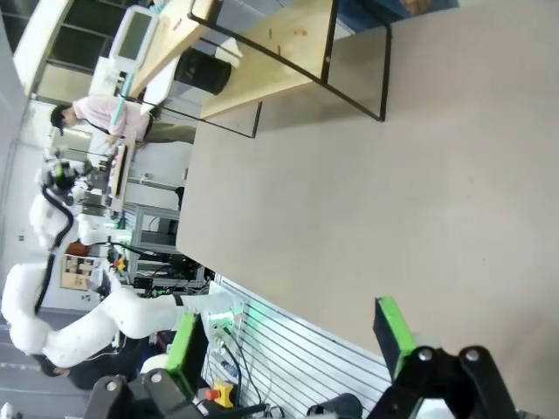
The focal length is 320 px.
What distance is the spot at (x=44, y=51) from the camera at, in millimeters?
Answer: 3518 mm.
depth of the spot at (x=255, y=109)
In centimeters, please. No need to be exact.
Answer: 83 cm.
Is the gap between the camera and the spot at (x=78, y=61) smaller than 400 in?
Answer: Yes.
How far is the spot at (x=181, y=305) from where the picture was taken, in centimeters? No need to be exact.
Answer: 92 cm.
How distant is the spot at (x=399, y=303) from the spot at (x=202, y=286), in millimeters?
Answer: 2403 mm.
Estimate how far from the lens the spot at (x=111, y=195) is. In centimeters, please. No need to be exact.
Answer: 222 cm.
